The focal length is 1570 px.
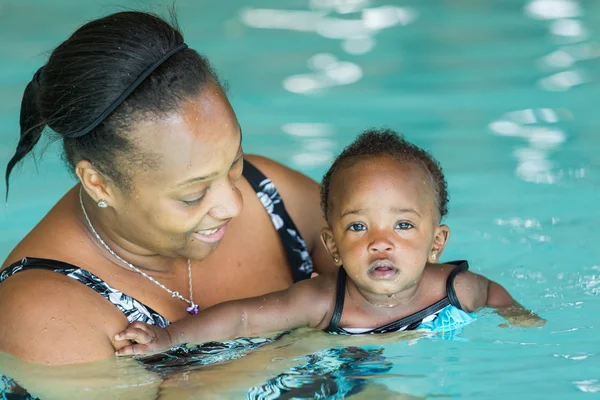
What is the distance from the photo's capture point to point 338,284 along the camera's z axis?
16.5ft

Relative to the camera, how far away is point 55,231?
460 centimetres

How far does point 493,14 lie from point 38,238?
6.33 m

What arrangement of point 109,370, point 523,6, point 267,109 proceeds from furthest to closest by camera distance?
point 523,6, point 267,109, point 109,370

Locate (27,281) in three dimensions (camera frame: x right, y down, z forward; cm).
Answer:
(-74, 22, 428)

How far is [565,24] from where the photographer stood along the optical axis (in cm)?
1010

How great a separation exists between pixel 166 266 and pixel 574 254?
6.54ft

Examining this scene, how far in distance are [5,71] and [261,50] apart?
1.62m

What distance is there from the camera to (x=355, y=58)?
9.81 metres

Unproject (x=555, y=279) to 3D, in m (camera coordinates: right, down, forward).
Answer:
(0.96, 0.30, 5.92)

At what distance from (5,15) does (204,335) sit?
21.2ft

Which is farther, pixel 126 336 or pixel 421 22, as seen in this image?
pixel 421 22

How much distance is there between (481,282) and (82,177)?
1.49 meters

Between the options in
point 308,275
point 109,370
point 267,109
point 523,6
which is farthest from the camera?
point 523,6

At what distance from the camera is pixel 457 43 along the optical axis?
9957mm

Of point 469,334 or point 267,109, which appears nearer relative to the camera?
point 469,334

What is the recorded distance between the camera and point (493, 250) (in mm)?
6505

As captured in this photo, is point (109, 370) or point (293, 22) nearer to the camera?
point (109, 370)

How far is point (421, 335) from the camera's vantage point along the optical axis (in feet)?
16.2

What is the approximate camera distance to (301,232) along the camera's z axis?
5367 millimetres

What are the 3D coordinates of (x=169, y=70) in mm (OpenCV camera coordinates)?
(-353, -350, 4245)

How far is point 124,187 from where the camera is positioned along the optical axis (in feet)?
14.3

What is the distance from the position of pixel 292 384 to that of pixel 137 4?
17.7ft
